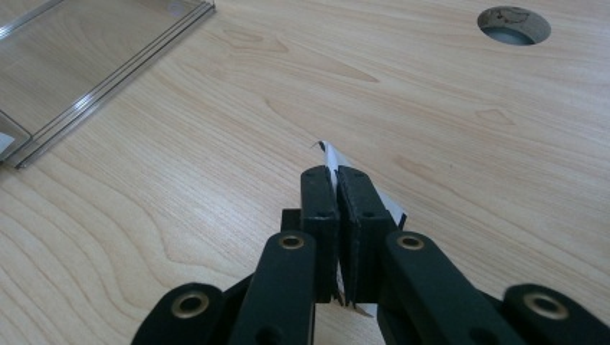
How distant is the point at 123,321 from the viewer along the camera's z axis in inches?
5.39

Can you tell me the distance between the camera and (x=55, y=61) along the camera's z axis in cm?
24.3

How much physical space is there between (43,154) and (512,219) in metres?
0.268

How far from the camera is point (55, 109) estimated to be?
0.213 m

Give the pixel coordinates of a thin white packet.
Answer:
(331, 153)

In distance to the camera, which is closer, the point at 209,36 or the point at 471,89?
the point at 471,89

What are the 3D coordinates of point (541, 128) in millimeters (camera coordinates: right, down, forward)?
(137, -25, 179)

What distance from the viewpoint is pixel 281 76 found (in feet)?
0.710

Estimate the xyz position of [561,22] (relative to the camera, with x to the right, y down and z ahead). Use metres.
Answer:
(0.190, -0.111, 0.230)

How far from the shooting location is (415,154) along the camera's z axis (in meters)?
0.175

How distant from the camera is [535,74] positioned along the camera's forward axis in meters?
0.203

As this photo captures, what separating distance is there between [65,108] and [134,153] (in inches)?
2.92

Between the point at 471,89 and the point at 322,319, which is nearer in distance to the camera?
the point at 322,319

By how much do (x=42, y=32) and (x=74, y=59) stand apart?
5.9 centimetres

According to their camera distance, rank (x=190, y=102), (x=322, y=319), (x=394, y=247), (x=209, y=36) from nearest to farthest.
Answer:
(x=394, y=247) < (x=322, y=319) < (x=190, y=102) < (x=209, y=36)

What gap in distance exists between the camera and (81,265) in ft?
0.499

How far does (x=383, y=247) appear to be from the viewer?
0.236 feet

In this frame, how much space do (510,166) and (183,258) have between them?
0.576 ft
